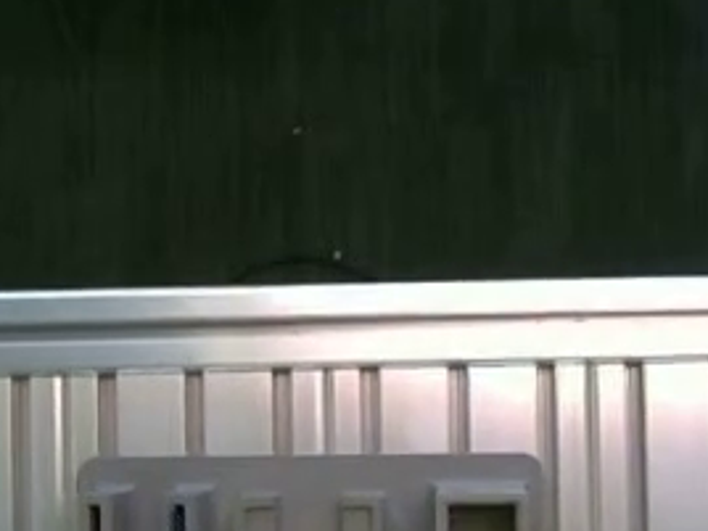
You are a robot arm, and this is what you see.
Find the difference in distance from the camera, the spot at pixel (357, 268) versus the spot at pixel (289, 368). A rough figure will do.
The spot at pixel (357, 268) is 0.8 meters farther back.
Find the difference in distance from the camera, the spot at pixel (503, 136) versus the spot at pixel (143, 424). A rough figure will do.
The spot at pixel (503, 136) is 0.8 meters farther back.
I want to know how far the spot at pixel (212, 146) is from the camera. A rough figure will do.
Around 1.3 meters.
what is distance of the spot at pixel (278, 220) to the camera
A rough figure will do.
It's 1.3 meters away.
